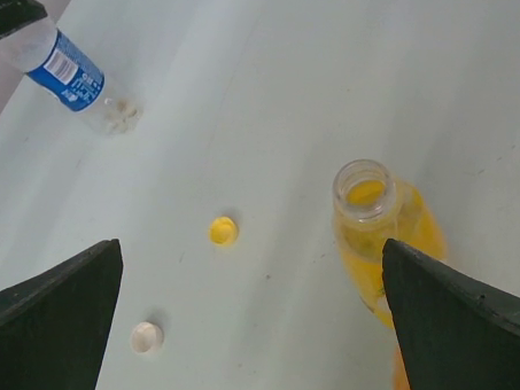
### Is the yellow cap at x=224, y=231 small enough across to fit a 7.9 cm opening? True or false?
true

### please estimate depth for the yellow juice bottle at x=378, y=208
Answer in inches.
around 7.7 in

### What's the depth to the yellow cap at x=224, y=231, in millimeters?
around 470 mm

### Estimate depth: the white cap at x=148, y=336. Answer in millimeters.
around 456 mm

